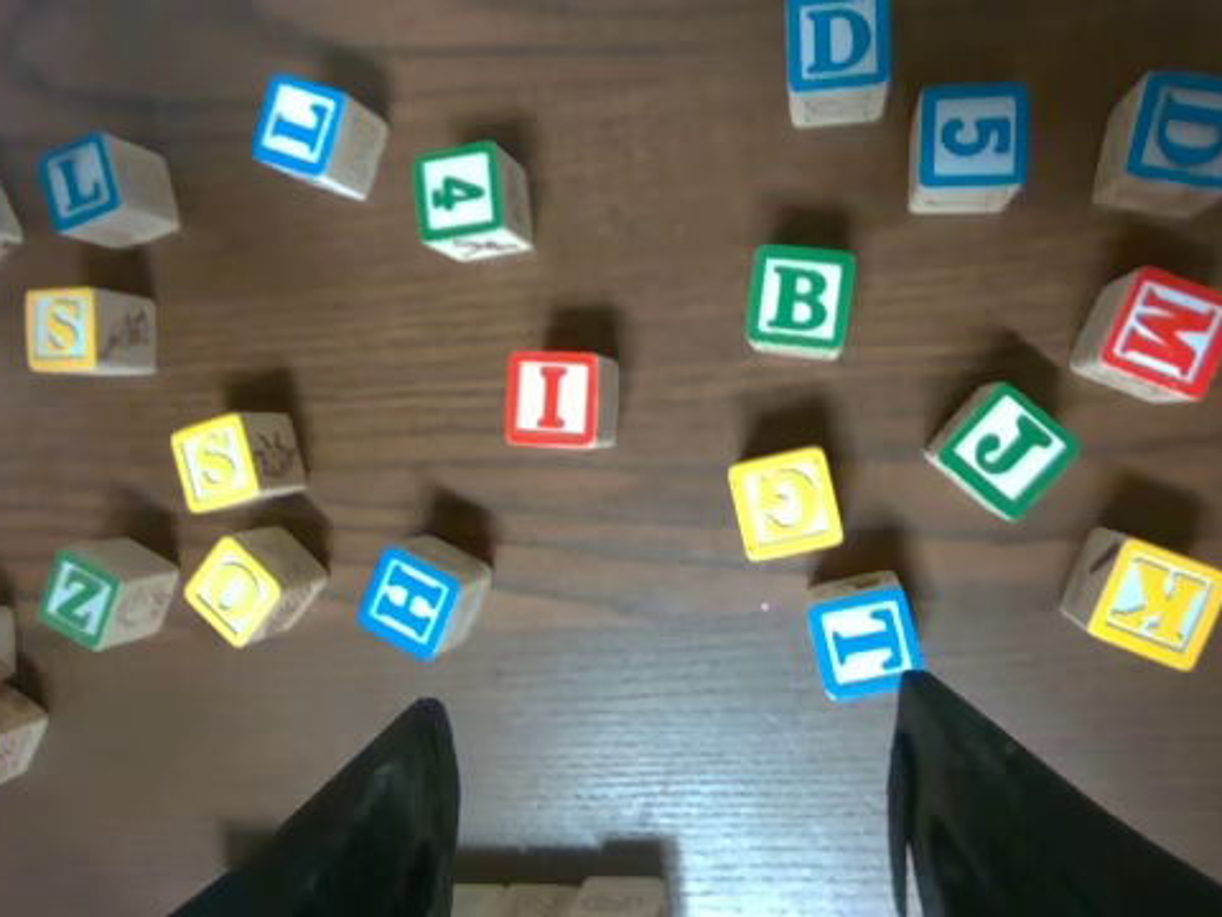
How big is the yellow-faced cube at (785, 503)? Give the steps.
Real size ≈ 3.1 cm
Opposite edges: (774, 454), (797, 554)
Size in the image = √((797 − 774)² + (554 − 454)²) = 103 px
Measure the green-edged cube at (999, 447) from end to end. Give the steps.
Real size ≈ 3.3 cm
Opposite edges: (960, 413), (1047, 488)
Size in the image = √((1047 − 960)² + (488 − 413)²) = 115 px
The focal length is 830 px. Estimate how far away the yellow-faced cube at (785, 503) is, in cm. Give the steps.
Distance = focal length × real size / size in the image = 830 × 3.1 / 103 = 25.0 cm
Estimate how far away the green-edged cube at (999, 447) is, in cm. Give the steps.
Distance = focal length × real size / size in the image = 830 × 3.3 / 115 = 23.8 cm
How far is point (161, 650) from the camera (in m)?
0.334
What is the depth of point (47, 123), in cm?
33.9
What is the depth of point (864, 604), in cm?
25.1
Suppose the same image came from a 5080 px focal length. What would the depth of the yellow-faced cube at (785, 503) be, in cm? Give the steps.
Distance = focal length × real size / size in the image = 5080 × 3.1 / 103 = 152.9 cm
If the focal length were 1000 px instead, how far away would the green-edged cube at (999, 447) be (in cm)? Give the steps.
Distance = focal length × real size / size in the image = 1000 × 3.3 / 115 = 28.7 cm
